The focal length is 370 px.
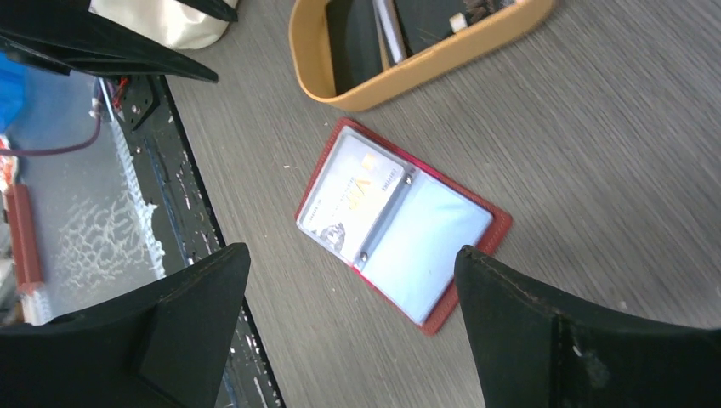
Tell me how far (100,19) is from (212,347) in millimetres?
165

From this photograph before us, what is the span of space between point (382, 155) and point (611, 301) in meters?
0.17

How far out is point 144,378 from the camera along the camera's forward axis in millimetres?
78

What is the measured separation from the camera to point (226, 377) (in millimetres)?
389

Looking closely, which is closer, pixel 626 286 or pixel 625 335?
pixel 625 335

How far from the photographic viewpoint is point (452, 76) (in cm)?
26.4

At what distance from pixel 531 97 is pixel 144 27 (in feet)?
1.22

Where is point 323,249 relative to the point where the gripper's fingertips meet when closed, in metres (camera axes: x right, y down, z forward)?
(-0.026, 0.018, 0.175)

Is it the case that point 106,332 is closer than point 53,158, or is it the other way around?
point 106,332

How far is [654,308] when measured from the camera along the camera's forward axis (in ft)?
0.66

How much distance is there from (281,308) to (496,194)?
0.730 ft

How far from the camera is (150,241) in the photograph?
468mm

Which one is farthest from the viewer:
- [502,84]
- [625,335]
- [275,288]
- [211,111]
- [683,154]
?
[211,111]

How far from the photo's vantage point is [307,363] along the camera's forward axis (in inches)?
13.09

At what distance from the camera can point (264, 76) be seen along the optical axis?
0.37 m

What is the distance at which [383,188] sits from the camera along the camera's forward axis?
0.28 m

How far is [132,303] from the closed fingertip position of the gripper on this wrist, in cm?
8.1

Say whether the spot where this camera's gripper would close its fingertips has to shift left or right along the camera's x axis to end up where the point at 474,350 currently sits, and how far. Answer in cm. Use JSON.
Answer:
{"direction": "right", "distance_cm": 4.4}

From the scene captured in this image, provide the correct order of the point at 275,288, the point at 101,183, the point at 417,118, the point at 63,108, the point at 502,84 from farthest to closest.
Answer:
the point at 63,108 → the point at 101,183 → the point at 275,288 → the point at 417,118 → the point at 502,84

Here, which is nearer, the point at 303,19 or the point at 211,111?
the point at 303,19

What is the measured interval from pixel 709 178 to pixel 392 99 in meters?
0.20

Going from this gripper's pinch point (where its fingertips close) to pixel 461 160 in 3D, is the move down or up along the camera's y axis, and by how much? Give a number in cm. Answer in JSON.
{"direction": "up", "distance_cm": 5.2}

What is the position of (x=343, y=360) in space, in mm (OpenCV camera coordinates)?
(-11, 129, 311)

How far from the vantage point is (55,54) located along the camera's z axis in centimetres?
18.8

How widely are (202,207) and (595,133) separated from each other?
37.7 centimetres

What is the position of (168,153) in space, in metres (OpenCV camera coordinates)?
(-0.233, -0.069, 0.455)

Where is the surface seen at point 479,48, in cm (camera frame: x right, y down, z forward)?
(7.9, -10.3, 23.5)
